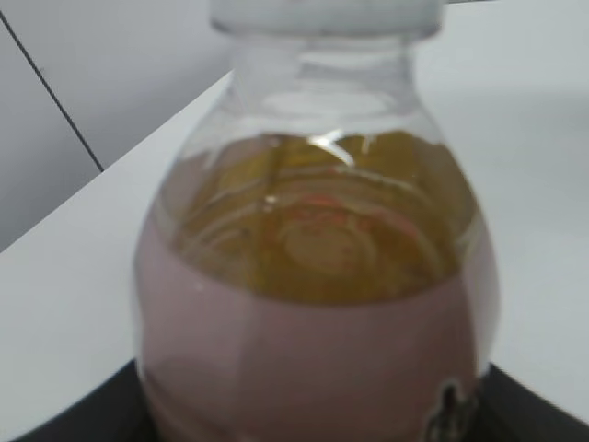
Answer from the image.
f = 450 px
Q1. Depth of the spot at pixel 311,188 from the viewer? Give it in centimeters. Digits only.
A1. 38.6

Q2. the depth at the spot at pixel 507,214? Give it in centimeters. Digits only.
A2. 29.4

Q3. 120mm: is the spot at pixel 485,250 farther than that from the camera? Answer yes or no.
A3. yes

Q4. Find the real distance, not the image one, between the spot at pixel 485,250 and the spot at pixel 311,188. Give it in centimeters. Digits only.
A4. 15.0

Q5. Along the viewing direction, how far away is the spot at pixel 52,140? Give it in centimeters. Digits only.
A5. 50.2

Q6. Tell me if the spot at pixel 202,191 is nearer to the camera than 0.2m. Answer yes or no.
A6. no

